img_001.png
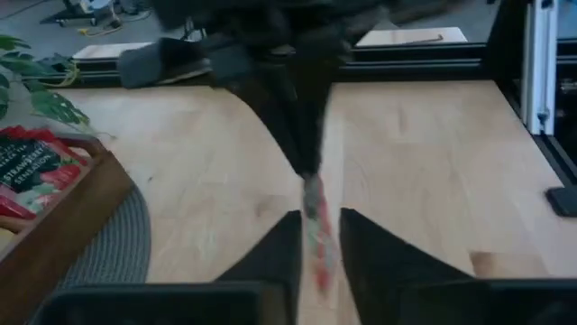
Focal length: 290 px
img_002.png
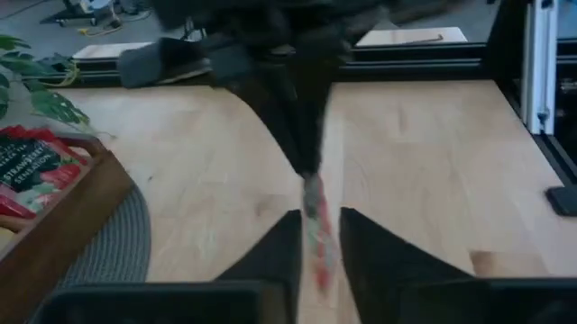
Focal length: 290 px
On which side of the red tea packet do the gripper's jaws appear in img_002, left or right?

right

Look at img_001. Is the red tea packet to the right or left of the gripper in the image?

left

